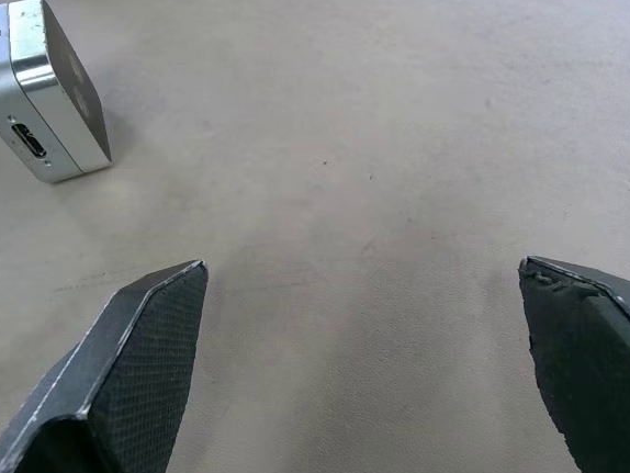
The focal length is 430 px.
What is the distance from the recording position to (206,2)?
0.673ft

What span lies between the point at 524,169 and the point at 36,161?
150 mm

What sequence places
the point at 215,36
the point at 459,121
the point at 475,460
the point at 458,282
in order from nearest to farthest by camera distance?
the point at 475,460, the point at 458,282, the point at 459,121, the point at 215,36

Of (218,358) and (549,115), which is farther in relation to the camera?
(549,115)

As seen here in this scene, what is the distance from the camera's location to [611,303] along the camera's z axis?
0.069 m

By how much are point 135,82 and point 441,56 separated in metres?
0.121

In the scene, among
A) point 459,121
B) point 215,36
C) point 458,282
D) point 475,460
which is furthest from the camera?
point 215,36

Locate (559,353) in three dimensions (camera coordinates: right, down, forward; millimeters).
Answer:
(45, 22, 79)

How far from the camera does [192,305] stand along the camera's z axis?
0.091 m

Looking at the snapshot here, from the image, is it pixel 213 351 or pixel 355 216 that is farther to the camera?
pixel 355 216

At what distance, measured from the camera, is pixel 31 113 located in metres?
0.120

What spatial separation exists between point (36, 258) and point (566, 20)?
0.219 meters

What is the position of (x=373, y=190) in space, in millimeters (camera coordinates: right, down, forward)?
(18, -14, 134)

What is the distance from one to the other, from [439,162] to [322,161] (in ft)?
0.124

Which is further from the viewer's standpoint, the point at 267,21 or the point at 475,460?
the point at 267,21

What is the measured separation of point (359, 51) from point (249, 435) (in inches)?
5.84

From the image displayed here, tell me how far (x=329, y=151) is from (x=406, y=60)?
0.059 m

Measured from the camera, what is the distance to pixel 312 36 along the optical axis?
0.184 metres

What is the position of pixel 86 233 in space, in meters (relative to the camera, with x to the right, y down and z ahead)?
(-0.068, -0.001, 0.130)

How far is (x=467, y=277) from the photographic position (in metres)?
0.115

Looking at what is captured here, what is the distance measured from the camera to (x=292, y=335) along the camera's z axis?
0.354 ft

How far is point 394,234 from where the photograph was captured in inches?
4.82

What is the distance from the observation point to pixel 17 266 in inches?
4.90
